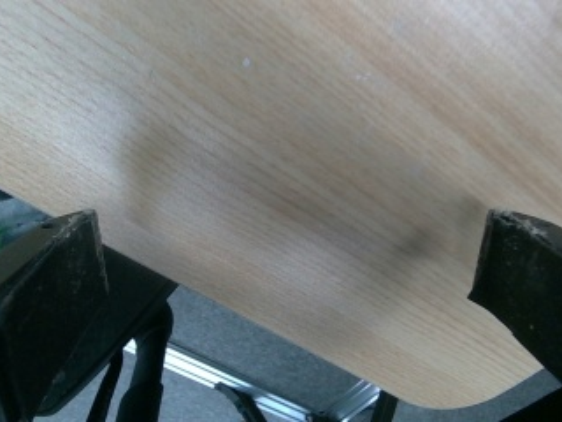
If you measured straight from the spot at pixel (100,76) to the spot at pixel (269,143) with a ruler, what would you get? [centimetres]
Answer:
4.2 centimeters
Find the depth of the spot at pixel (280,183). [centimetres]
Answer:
9.9 centimeters
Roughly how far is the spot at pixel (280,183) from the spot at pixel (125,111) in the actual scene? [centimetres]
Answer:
4.1 centimeters
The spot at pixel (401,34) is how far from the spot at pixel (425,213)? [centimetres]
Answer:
4.6 centimeters
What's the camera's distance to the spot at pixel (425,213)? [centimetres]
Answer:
10.3 centimeters
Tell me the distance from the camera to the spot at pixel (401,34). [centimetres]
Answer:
8.2 centimeters
